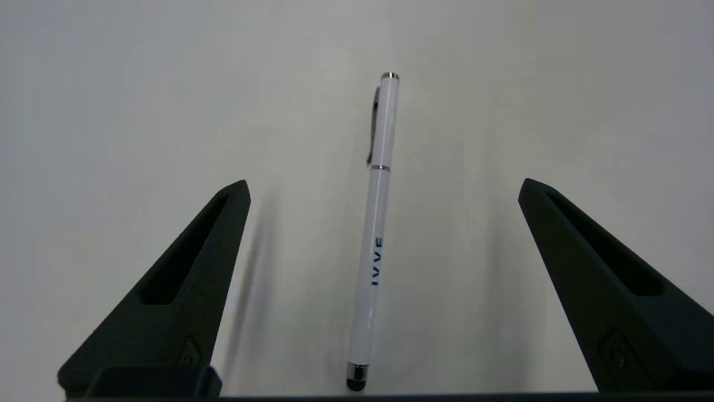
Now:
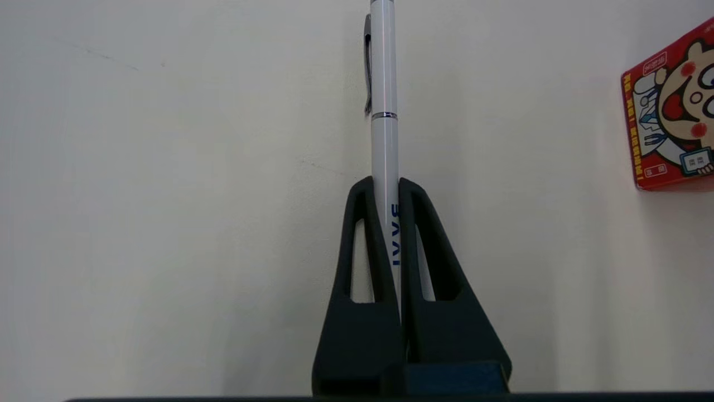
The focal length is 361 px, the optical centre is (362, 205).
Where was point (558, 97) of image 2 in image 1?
out of view
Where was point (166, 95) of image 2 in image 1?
out of view
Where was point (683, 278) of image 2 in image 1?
out of view
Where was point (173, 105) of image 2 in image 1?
out of view
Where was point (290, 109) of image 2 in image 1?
out of view
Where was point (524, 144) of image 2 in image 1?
out of view
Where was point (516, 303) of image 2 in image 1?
out of view
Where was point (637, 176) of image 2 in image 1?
out of view
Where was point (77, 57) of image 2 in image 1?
out of view
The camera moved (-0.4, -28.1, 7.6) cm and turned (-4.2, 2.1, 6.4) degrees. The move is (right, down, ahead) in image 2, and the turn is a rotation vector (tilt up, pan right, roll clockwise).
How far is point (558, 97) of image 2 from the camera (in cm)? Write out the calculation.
In image 1: out of view, so can't triangulate
Depth by eye ≈ 14.0 cm
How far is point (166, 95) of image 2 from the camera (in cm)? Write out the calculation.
In image 1: out of view, so can't triangulate
Depth by eye ≈ 13.1 cm
